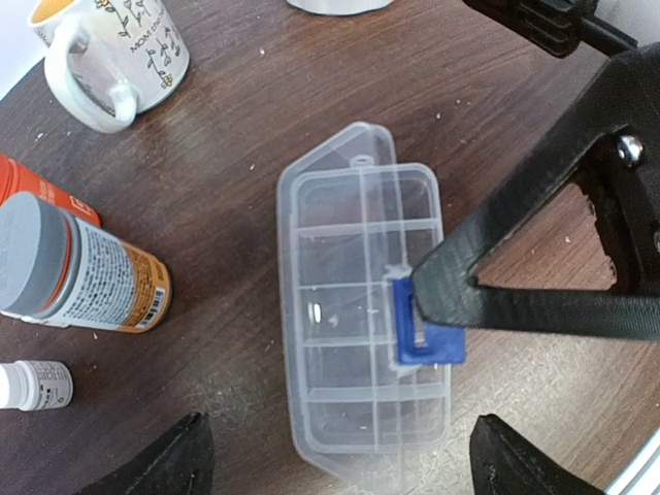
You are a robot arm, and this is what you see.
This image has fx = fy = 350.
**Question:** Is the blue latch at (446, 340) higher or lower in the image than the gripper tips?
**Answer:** Higher

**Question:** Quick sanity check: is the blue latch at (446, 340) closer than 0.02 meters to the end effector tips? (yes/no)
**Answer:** No

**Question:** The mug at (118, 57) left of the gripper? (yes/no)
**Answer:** Yes

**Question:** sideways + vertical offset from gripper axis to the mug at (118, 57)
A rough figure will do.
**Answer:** Left: 0.15 meters; up: 0.14 meters

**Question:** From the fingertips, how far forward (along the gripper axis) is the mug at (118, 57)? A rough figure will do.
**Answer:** 0.15 meters

